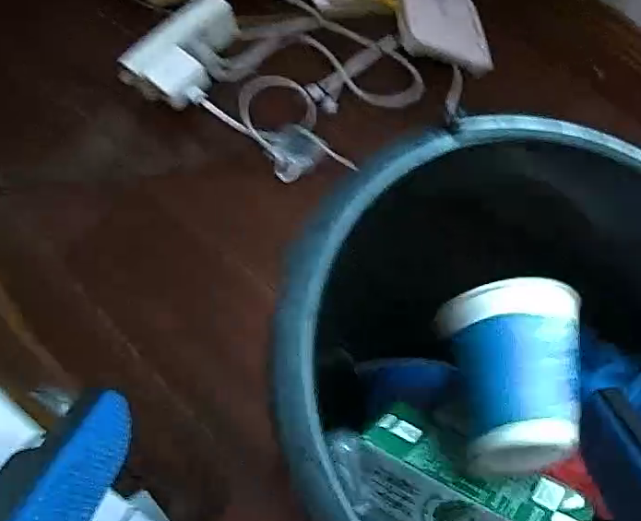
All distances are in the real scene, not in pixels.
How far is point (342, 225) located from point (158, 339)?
0.905 feet

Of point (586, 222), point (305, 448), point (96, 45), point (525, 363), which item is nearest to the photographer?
point (305, 448)

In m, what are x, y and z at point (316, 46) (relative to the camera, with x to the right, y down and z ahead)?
(-0.006, -0.248, 0.625)

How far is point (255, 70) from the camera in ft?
1.964

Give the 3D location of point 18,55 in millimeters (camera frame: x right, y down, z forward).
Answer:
(-383, -252, 605)

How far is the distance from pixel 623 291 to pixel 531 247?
0.063 metres

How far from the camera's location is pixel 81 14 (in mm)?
647

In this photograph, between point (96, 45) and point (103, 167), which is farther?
point (96, 45)

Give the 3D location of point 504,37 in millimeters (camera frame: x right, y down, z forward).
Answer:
(242, -295, 679)

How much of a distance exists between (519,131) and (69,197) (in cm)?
42.4

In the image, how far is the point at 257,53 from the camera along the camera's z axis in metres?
0.607

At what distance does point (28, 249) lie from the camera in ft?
1.563

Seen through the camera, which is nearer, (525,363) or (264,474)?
(525,363)

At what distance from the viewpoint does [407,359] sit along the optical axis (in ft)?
1.213

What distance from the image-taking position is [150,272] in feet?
1.553

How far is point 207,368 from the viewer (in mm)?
435

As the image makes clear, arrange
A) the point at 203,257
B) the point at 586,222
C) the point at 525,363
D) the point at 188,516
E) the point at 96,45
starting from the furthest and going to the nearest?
the point at 96,45 → the point at 203,257 → the point at 188,516 → the point at 586,222 → the point at 525,363

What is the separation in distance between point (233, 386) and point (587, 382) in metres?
0.265

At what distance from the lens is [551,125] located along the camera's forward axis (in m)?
0.248

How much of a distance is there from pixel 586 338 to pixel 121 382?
1.116 ft

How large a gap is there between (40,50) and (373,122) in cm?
42.6

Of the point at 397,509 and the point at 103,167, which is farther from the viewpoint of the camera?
the point at 103,167

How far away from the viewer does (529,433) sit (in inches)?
8.63
